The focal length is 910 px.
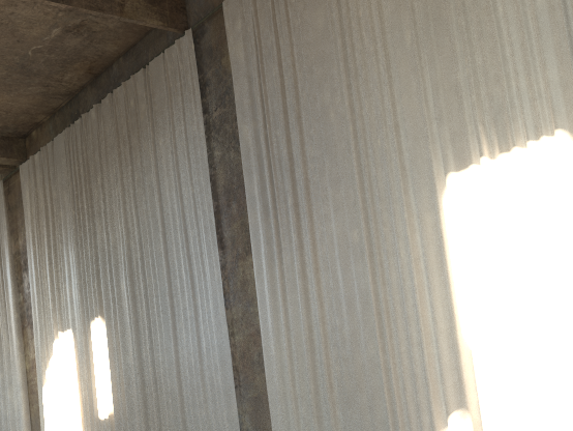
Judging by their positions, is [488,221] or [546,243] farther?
[488,221]

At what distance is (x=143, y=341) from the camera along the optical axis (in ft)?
55.5

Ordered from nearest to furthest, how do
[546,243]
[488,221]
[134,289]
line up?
1. [546,243]
2. [488,221]
3. [134,289]

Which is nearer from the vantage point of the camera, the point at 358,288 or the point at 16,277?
the point at 358,288

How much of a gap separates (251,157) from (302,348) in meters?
3.21

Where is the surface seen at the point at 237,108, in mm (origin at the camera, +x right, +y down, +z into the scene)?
(-788, -1700, 14922)

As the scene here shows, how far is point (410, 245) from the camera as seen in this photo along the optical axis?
38.2 ft

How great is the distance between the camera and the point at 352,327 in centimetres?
1245

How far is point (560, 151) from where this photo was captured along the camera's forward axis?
10.0m

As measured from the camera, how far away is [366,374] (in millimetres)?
12177

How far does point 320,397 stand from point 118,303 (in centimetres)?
612

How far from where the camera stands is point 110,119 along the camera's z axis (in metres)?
18.3

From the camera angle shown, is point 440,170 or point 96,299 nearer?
point 440,170

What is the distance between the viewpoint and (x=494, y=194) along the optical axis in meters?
10.7

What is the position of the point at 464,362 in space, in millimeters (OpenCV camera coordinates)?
(2160, 1770, 10849)

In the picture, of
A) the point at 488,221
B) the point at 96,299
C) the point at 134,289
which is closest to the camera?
the point at 488,221

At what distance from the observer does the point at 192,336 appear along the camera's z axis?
15.6 metres

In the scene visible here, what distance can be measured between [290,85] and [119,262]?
5924 millimetres

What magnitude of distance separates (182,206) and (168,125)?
1.57 m

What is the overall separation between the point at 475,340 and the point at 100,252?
977cm

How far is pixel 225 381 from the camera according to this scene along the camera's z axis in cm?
1477

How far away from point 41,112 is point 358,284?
36.0 feet

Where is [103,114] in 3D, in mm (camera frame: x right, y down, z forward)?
(-3652, -1989, 18588)
